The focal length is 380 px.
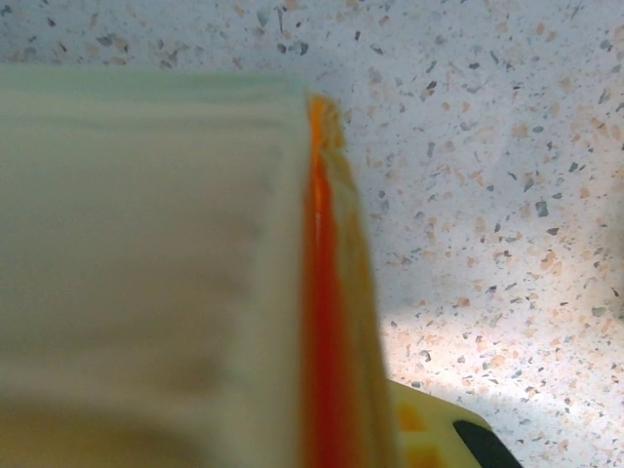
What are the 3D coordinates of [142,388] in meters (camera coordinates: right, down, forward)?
(-0.038, 0.034, 0.085)

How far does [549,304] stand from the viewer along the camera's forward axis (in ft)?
0.363

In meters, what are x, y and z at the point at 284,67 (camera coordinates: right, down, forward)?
(-0.006, -0.038, 0.085)

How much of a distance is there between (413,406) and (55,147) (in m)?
0.086

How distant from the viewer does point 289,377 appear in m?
0.084

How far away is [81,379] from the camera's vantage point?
0.269 ft

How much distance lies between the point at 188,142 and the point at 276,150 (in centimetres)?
1.8

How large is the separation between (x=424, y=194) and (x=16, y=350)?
9.9 cm

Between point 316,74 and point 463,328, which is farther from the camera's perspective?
point 463,328

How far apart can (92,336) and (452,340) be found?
9.4 centimetres

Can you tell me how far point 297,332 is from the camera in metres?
0.089

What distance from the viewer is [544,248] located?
0.343ft

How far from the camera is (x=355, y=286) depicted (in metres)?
0.094

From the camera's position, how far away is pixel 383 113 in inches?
3.52

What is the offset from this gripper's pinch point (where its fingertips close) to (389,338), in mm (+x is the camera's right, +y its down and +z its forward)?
(21, -6, 17)

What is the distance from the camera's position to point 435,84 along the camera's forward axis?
0.088m

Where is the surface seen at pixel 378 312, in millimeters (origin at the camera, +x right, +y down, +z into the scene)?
(18, 21, 106)

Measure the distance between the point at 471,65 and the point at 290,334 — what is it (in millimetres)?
75

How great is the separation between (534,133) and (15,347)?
0.128 m

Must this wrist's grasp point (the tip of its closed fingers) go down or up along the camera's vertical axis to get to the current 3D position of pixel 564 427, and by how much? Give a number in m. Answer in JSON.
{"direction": "down", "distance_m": 0.029}

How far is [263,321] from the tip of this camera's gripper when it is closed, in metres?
0.021

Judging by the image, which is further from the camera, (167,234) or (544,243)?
(544,243)

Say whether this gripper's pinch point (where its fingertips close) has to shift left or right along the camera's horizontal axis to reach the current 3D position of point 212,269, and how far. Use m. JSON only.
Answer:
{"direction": "left", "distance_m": 0.024}

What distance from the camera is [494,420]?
4.87 inches
